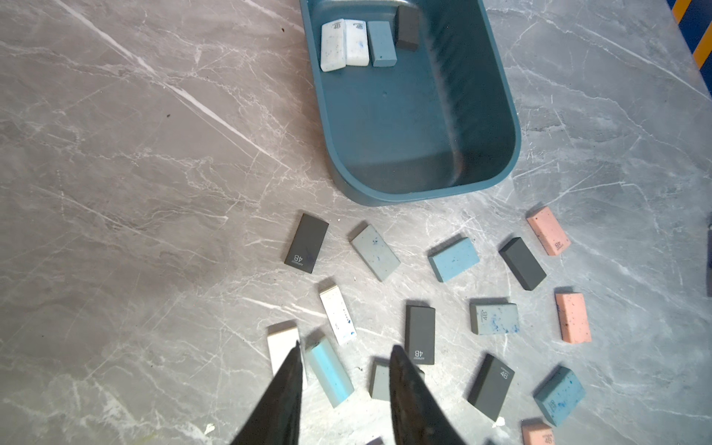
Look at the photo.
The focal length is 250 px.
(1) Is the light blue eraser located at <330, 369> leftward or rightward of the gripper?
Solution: Left
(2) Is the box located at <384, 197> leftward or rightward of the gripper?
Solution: Right
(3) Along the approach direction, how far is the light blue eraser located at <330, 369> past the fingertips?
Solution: ~6.4 centimeters
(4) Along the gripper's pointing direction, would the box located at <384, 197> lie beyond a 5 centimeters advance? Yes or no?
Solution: Yes
